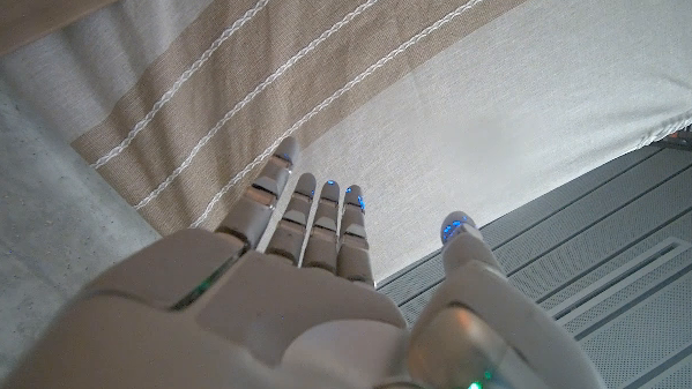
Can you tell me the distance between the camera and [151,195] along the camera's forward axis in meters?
0.600

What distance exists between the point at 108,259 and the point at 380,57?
711 mm

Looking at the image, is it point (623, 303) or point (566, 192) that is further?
point (566, 192)

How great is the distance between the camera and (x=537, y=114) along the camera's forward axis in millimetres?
742

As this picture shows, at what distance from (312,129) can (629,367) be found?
1.616 m

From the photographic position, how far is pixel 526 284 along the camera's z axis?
4.713 feet

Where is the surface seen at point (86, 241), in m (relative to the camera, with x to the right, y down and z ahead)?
(-0.505, 0.086, 0.494)

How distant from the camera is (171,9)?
504 millimetres

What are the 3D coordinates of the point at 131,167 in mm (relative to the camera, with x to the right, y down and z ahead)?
(-475, -53, 571)

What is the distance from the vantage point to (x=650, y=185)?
157.5 centimetres

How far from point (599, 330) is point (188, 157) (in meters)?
1.772

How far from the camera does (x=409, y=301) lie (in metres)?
1.658

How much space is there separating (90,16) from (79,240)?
0.378 metres

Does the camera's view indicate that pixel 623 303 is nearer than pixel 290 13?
No

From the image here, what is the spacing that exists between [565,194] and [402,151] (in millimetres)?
1672

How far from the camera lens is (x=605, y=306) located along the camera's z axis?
4.061 feet

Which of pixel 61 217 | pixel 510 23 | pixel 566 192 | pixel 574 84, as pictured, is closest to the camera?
pixel 61 217

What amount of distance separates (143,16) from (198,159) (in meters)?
0.258

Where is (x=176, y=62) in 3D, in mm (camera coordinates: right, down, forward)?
(-343, -244, 530)

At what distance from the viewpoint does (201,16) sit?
1.701 feet

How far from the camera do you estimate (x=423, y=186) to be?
2.452 ft

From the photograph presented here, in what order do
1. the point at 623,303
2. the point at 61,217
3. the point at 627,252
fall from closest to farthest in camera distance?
the point at 61,217 → the point at 623,303 → the point at 627,252

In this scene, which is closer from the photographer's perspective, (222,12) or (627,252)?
(222,12)
